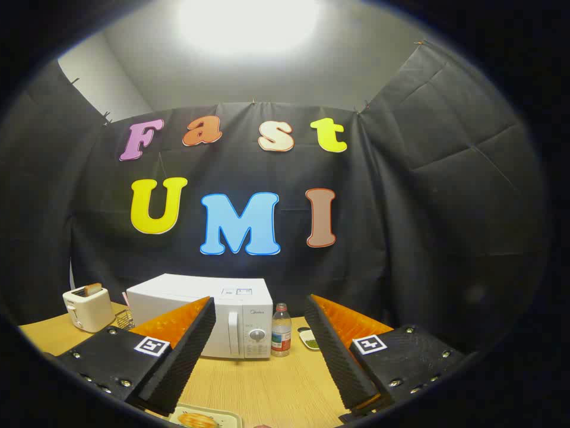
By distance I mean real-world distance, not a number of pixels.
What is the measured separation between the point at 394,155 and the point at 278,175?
57.4 cm

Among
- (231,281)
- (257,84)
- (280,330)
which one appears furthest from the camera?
(257,84)

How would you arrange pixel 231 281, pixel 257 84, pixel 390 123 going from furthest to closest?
pixel 257 84 → pixel 390 123 → pixel 231 281

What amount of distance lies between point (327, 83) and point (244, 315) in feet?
8.000

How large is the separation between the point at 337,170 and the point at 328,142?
0.194m

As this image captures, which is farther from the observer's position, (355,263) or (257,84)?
(257,84)

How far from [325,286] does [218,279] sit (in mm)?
490

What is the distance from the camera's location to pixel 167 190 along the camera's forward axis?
81.7 cm

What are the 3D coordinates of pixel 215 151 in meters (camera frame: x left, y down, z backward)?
(0.340, -0.364, -0.893)

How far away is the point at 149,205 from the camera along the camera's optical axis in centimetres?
78.3

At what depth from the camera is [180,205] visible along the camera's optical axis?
815 mm

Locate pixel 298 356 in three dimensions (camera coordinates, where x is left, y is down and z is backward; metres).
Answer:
(-0.058, 0.485, -0.428)

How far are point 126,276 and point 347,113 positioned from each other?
1.643 m

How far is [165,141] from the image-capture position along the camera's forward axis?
0.876 meters

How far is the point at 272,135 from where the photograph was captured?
0.949m

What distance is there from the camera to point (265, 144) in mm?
929

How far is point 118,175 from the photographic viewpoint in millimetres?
769

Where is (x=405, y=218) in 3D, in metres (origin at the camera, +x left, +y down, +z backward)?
(-0.515, 0.015, -0.711)

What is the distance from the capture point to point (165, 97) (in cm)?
173.2

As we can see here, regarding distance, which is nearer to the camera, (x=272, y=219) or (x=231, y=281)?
(x=231, y=281)

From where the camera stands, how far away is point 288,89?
176.8cm

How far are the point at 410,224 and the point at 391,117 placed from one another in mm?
601
